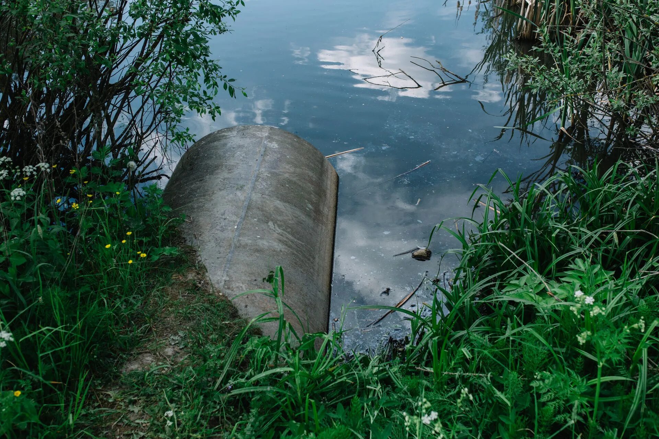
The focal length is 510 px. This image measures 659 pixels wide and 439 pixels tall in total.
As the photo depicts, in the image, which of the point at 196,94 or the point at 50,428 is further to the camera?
the point at 196,94

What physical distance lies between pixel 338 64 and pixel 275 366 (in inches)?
238

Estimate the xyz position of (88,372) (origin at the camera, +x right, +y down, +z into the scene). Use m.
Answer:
(-1.05, 0.66, 2.23)

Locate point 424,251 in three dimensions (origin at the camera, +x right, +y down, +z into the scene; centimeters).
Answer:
(75, 25, 403)

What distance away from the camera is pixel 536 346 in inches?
80.0

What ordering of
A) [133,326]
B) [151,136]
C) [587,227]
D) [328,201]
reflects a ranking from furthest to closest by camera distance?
[151,136], [328,201], [587,227], [133,326]

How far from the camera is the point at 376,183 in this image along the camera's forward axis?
197 inches

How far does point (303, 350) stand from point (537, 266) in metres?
1.42

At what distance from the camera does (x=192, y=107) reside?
376 cm

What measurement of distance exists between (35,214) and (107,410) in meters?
1.12

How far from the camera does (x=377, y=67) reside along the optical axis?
7453 mm

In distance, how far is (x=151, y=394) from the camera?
2205mm

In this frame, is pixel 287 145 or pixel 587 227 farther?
pixel 287 145

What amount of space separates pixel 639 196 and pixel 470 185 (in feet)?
6.18

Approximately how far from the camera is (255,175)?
378cm

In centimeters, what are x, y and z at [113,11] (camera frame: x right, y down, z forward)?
(-155, -149, 367)

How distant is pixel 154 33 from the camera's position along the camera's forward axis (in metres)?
5.01

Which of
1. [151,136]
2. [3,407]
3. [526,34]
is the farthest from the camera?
[526,34]

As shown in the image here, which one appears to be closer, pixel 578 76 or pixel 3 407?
pixel 3 407

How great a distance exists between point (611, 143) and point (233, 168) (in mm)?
3868

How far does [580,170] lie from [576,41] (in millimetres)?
1668

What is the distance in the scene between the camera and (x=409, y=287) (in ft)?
12.3

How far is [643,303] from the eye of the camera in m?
2.21
